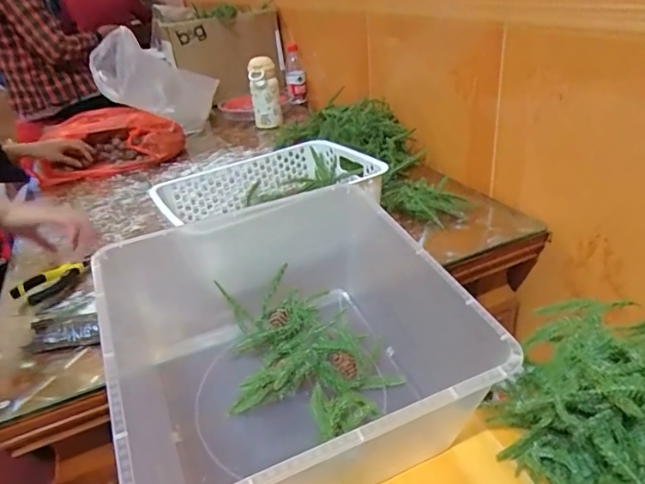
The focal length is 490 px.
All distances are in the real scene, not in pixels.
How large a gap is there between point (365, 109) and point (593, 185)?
0.509 metres

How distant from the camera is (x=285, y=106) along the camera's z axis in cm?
163.3

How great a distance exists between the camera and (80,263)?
0.762m

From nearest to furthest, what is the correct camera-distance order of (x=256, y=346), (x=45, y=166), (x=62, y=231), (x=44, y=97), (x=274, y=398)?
(x=274, y=398)
(x=256, y=346)
(x=62, y=231)
(x=45, y=166)
(x=44, y=97)

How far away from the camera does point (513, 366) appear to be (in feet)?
1.206

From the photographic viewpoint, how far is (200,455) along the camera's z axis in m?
0.479

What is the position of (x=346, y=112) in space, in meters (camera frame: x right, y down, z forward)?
(0.053, -0.292, 1.097)

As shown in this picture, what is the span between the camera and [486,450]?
46.1 centimetres

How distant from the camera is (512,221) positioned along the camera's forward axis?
2.627 ft

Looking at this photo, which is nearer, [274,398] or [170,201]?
[274,398]

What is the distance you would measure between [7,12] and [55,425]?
1985mm

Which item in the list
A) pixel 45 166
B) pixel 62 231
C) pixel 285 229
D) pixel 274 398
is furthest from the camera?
pixel 45 166

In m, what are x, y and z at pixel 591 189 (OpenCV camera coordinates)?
(0.399, -0.078, 0.720)

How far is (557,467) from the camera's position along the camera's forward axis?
0.410m

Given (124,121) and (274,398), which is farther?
(124,121)

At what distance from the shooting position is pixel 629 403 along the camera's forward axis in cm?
33.0

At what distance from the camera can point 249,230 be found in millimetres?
594

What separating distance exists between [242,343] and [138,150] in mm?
859

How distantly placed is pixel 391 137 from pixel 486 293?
369 millimetres

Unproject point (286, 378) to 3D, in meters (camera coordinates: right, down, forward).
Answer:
(-0.037, 0.139, 0.497)

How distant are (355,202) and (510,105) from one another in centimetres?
36.5

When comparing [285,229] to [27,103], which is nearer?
[285,229]

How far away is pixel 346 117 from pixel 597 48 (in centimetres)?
54.9
